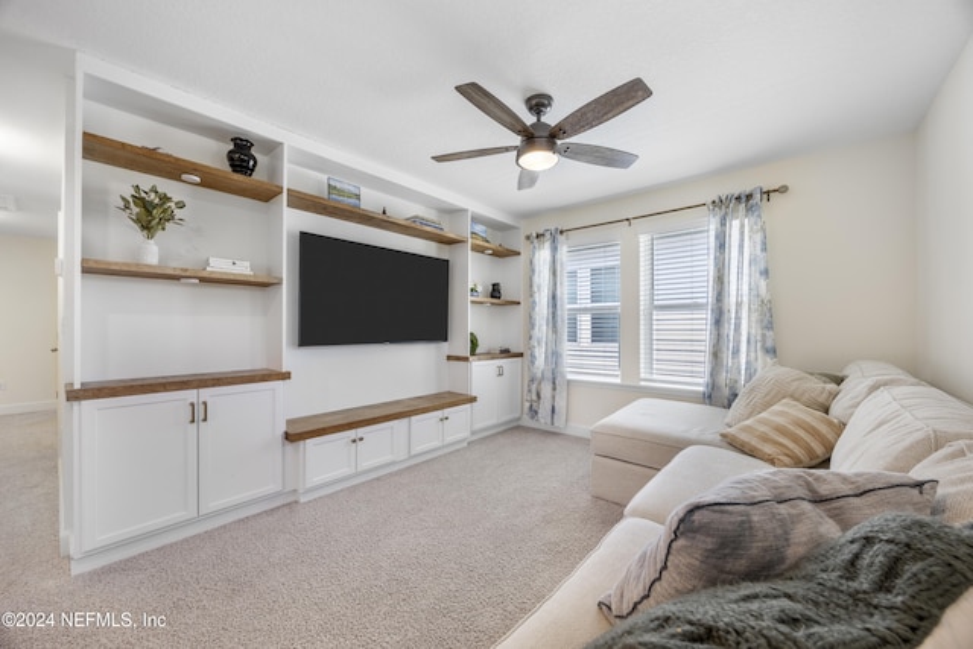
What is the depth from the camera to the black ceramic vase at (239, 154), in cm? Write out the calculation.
Edges: (242, 137), (242, 175)
Real size across the line of sight ~ 24.9 cm
Size in pixels = 175 - 137 = 38 px
Focal length ~ 380 px
Depth = focal length * real size / size in pixels = 380 * 24.9 / 38 = 249.0 cm
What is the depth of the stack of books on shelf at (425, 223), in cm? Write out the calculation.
Edges: (405, 218), (444, 229)
Real size across the line of sight ~ 38.4 cm
Size in pixels = sqrt((444 - 405)**2 + (229 - 218)**2) = 41 px
Depth = focal length * real size / size in pixels = 380 * 38.4 / 41 = 355.9 cm
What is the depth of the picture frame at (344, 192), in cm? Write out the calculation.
Edges: (326, 187), (361, 197)
Real size across the line of sight ~ 28.9 cm
Size in pixels = sqrt((361 - 326)**2 + (197 - 187)**2) = 36 px
Depth = focal length * real size / size in pixels = 380 * 28.9 / 36 = 305.1 cm
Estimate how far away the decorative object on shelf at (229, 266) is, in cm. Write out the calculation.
Edges: (207, 263), (251, 268)
Real size across the line of sight ~ 29.1 cm
Size in pixels = sqrt((251 - 207)**2 + (268 - 263)**2) = 44 px
Depth = focal length * real size / size in pixels = 380 * 29.1 / 44 = 251.3 cm
